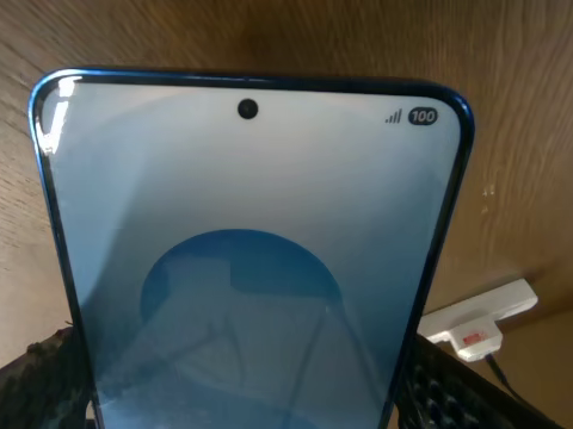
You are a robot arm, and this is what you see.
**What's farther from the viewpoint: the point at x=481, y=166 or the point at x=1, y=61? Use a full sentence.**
Of the point at x=481, y=166 and the point at x=1, y=61, the one farther from the camera is the point at x=481, y=166.

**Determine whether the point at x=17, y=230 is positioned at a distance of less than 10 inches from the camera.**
yes

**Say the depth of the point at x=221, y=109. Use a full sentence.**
The camera is separated from the point at x=221, y=109 by 2.6 inches.

